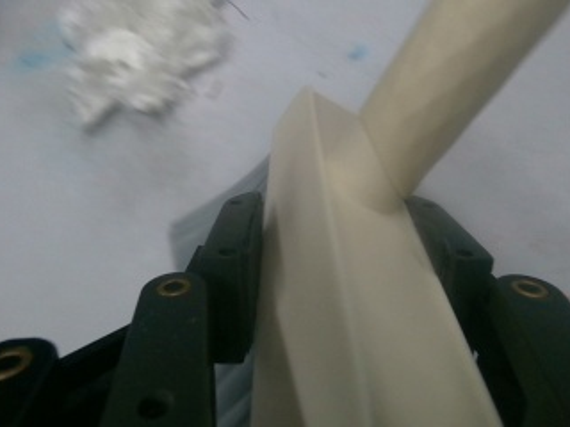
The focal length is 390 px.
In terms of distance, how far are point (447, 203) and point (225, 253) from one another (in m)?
0.112

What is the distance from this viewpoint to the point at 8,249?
19.3 cm

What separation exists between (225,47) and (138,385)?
21.4cm

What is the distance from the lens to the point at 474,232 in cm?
15.0

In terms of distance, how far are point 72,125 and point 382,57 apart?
0.178 metres

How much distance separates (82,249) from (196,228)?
5.7 centimetres

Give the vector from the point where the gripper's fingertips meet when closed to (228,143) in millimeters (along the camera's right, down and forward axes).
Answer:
(-40, -42, 83)

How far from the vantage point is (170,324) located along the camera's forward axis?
62mm

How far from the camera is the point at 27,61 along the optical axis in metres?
0.264

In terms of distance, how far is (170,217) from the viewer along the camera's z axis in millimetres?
182

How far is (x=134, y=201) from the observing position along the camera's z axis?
19.1cm

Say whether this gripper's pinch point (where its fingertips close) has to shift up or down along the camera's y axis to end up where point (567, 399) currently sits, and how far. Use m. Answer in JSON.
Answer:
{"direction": "down", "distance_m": 0.017}

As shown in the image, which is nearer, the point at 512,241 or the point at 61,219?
the point at 512,241

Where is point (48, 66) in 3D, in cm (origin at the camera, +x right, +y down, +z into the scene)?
(-15.4, -9.6, 25.7)

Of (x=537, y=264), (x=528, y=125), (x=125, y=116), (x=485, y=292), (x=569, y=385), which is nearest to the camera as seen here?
(x=569, y=385)

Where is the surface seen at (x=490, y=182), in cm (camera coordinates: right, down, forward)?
(8.6, -1.3, 15.8)

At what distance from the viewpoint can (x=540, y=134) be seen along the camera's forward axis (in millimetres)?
163

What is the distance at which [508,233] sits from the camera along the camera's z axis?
0.147 metres

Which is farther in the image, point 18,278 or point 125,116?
point 125,116

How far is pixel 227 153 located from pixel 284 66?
61 mm

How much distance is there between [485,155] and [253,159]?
0.104 metres

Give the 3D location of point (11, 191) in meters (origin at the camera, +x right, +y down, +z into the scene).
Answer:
(-0.147, -0.012, 0.211)

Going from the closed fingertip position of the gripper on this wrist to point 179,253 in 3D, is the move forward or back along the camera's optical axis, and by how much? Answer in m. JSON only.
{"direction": "forward", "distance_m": 0.061}

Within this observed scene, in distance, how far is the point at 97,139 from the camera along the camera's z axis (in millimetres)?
216

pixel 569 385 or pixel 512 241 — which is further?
pixel 512 241

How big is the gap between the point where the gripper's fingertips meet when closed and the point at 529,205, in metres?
0.094

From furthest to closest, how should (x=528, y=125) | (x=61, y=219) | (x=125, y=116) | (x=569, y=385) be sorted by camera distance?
(x=125, y=116), (x=61, y=219), (x=528, y=125), (x=569, y=385)
